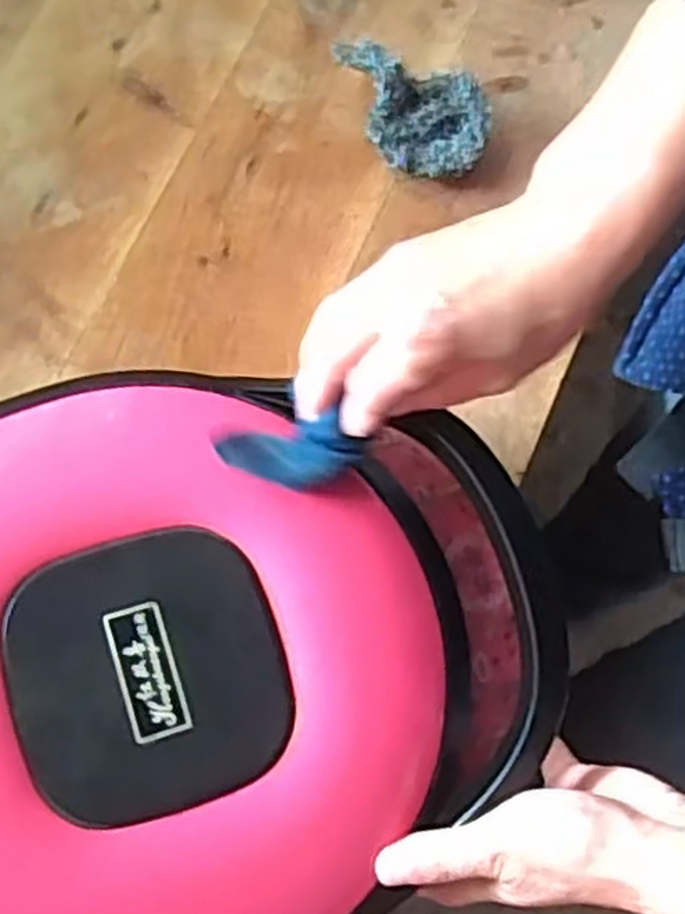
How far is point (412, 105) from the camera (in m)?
0.62
